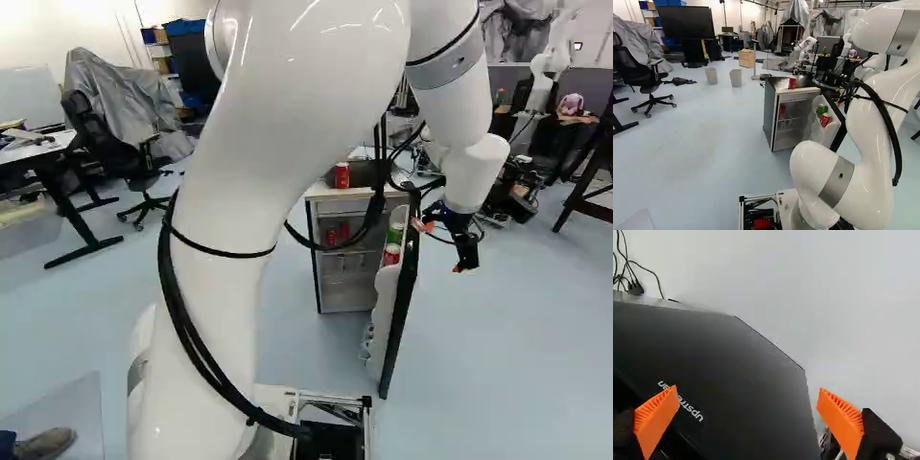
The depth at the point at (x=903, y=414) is 34 inches.
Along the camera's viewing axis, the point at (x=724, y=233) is 35 inches out.
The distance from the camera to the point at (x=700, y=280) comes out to 37 inches.
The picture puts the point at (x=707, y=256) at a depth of 37 inches.
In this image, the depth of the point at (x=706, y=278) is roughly 37 inches.
